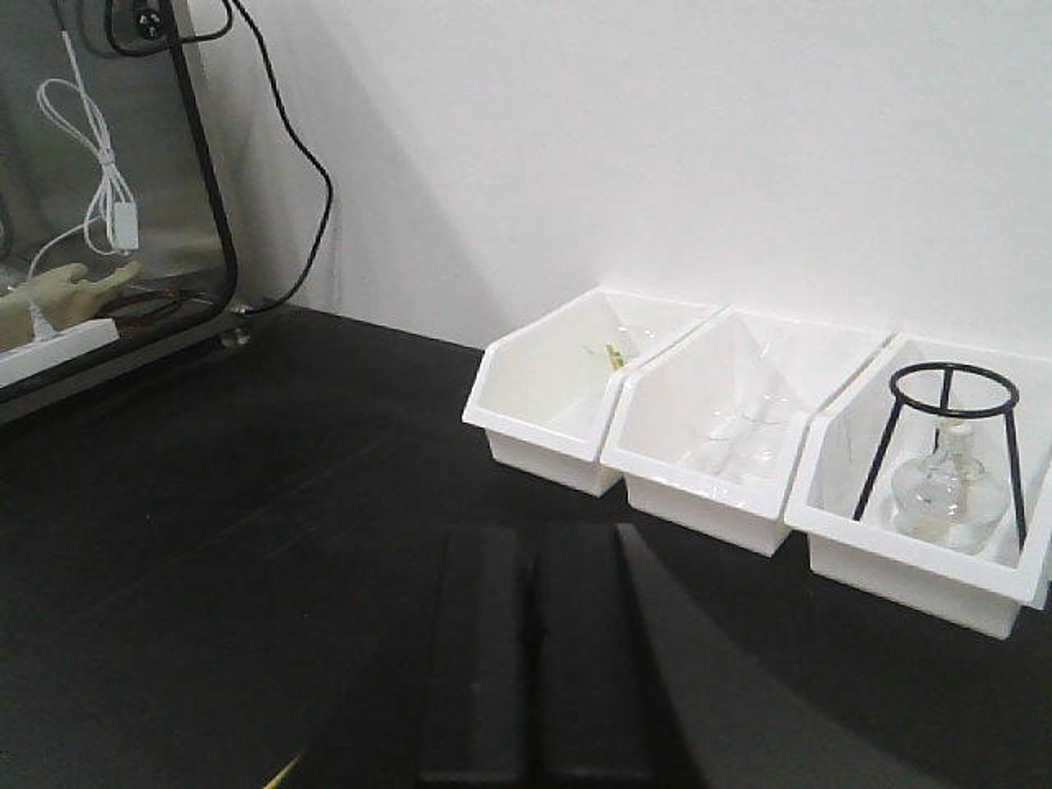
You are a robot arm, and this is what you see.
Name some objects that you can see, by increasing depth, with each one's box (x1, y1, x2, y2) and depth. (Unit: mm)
- white plastic bin: [786, 335, 1052, 638], 502 mm
- clear glass flask: [893, 419, 1009, 554], 585 mm
- white plastic bin: [602, 311, 889, 556], 758 mm
- white plastic bin: [464, 288, 722, 496], 812 mm
- white power strip: [0, 319, 118, 388], 983 mm
- white cable: [26, 30, 138, 340], 999 mm

